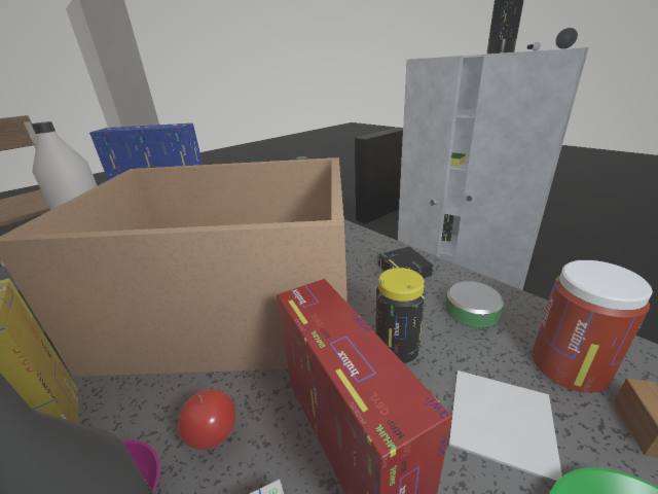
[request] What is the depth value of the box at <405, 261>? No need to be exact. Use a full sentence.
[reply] In this image, the depth of the box at <405, 261> is roughly 653mm.
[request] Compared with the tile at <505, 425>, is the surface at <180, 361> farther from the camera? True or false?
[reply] true
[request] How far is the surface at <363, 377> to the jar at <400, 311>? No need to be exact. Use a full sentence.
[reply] The actual distance between the surface at <363, 377> and the jar at <400, 311> is close to 164mm.
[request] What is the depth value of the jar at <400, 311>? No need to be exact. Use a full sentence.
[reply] The jar at <400, 311> has a depth from the camera of 417mm.
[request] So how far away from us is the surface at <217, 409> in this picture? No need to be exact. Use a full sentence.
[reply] The surface at <217, 409> lies at roughly 362mm from the camera.
